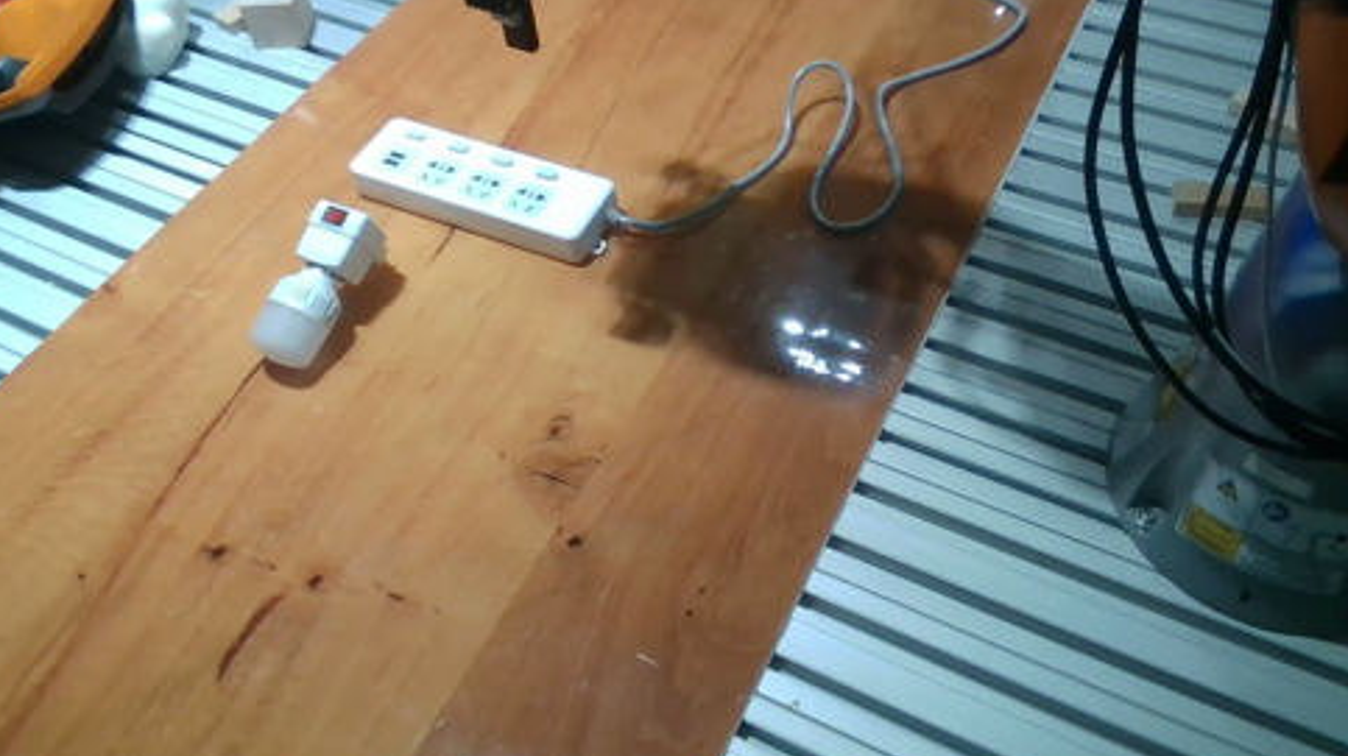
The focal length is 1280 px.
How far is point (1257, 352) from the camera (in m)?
0.680
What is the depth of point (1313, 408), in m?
0.662
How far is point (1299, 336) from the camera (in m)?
0.667
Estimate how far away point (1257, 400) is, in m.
0.683
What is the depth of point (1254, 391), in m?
0.683
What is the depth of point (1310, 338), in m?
0.664
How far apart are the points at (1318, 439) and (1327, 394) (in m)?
0.026
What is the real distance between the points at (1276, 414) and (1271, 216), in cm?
10.7
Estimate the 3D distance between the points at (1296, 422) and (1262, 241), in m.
0.099
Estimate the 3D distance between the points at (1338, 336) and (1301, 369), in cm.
2.5
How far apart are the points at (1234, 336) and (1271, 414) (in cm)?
4.5
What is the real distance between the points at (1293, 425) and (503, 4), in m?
0.496
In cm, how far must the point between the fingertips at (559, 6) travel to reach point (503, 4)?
8.8
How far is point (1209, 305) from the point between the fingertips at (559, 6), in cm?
44.2
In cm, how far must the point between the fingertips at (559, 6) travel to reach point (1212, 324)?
44.7
